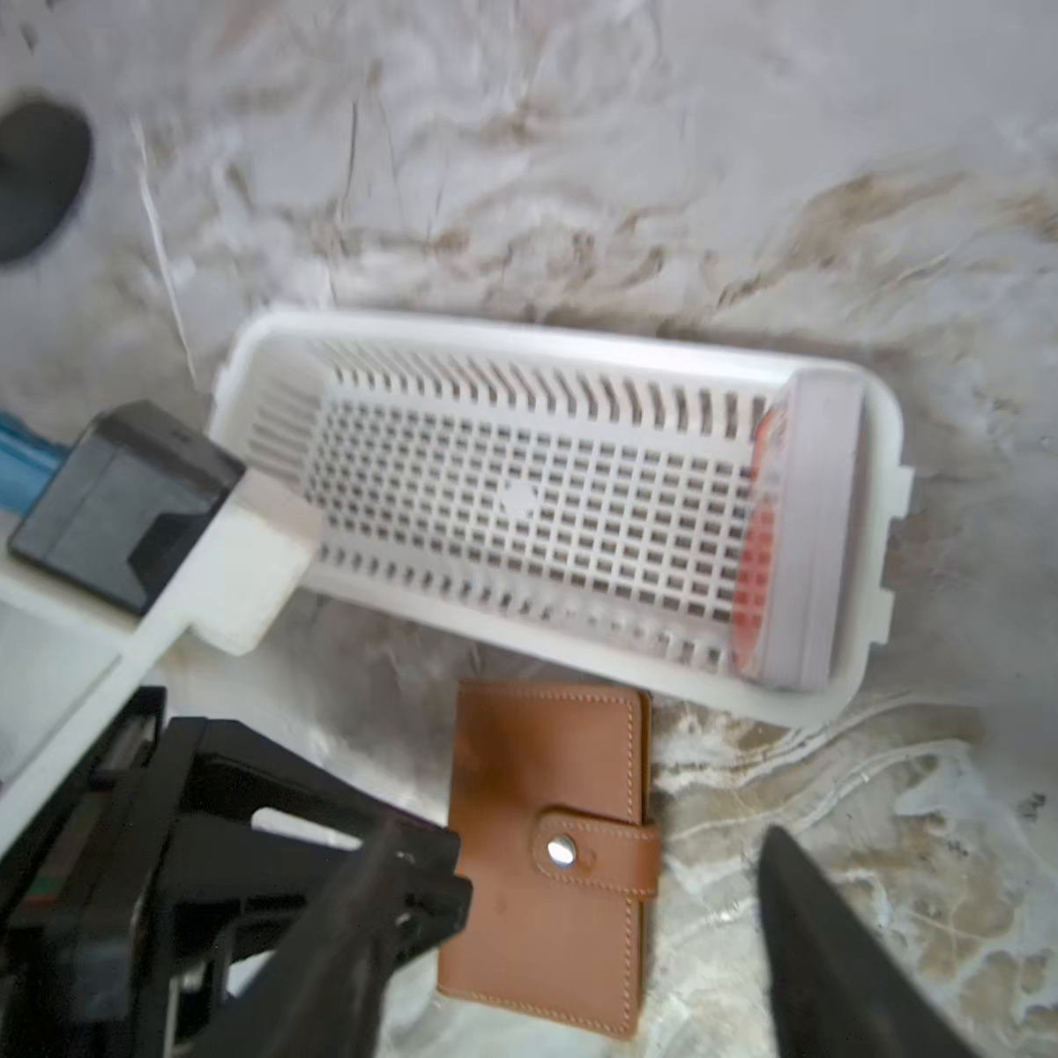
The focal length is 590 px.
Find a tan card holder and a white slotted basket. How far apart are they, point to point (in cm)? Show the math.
Tan card holder: at (559, 861), depth ≈ 20.5 cm
White slotted basket: at (524, 468), depth ≈ 25.6 cm
Offset across the image ≈ 13.3 cm
Depth offset = 25.6 - 20.5 = 5.1 cm
Total distance = √(offset across the image² + depth offset²) = √(13.3² + 5.1²) = 14.2 cm
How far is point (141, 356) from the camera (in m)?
0.349
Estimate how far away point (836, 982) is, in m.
0.065
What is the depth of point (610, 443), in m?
0.248
